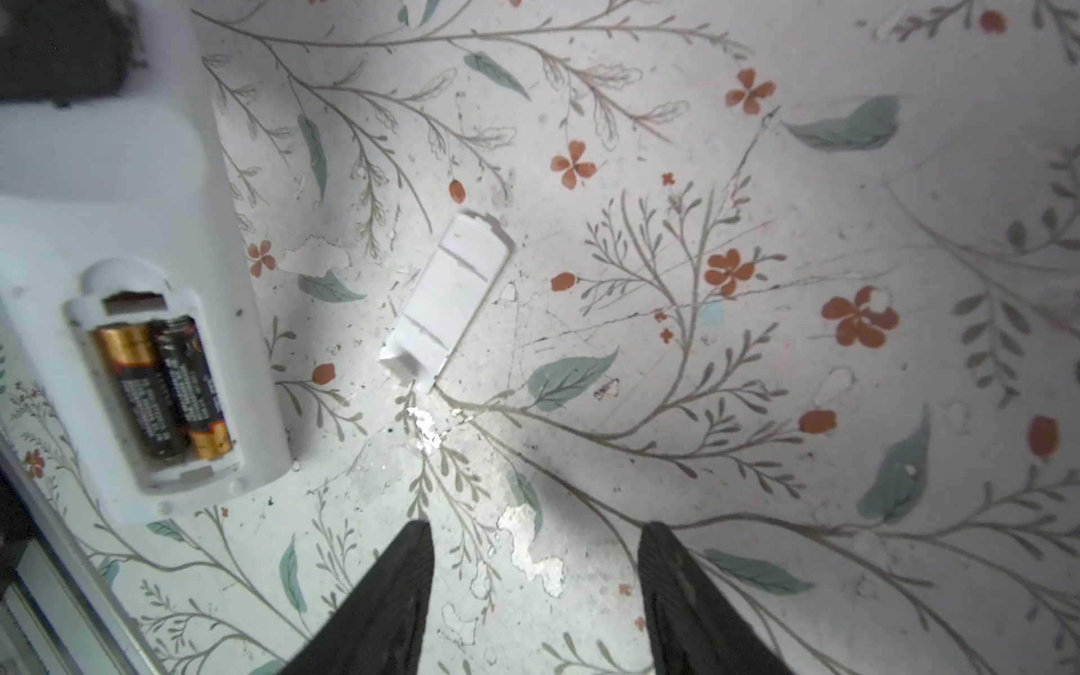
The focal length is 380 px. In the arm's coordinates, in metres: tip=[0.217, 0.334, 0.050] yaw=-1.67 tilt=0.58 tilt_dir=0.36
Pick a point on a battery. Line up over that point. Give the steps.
Battery: pixel (178, 343)
Going straight down, the gripper lands at: (558, 495)
Error right in the picture: about -0.107 m
Error up in the picture: about 0.047 m
Picture right, in the arm's axes = (cos(yaw), sin(yaw)) = (cos(-1.67), sin(-1.67)) = (-0.099, -0.995)
Picture up, in the arm's axes = (-sin(yaw), cos(yaw)) = (0.995, -0.099)
Move = error right * picture right + error up * picture up = -0.107 * (-0.099, -0.995) + 0.047 * (0.995, -0.099) = (0.057, 0.102) m
Goal = tip + move = (0.217, 0.334) + (0.057, 0.102) = (0.274, 0.436) m
Distance to move = sqrt(0.057^2 + 0.102^2) = 0.117 m
Already lined up (within 0.02 m)? 0.117 >= 0.02, so no
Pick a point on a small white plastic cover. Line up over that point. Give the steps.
Small white plastic cover: pixel (463, 268)
Going straight down, the gripper lands at: (558, 495)
Error right in the picture: about -0.032 m
Error up in the picture: about 0.071 m
Picture right, in the arm's axes = (cos(yaw), sin(yaw)) = (cos(-1.67), sin(-1.67)) = (-0.099, -0.995)
Picture up, in the arm's axes = (-sin(yaw), cos(yaw)) = (0.995, -0.099)
Move = error right * picture right + error up * picture up = -0.032 * (-0.099, -0.995) + 0.071 * (0.995, -0.099) = (0.074, 0.025) m
Goal = tip + move = (0.217, 0.334) + (0.074, 0.025) = (0.291, 0.359) m
Distance to move = sqrt(0.074^2 + 0.025^2) = 0.078 m
Already lined up (within 0.02 m)? 0.078 >= 0.02, so no
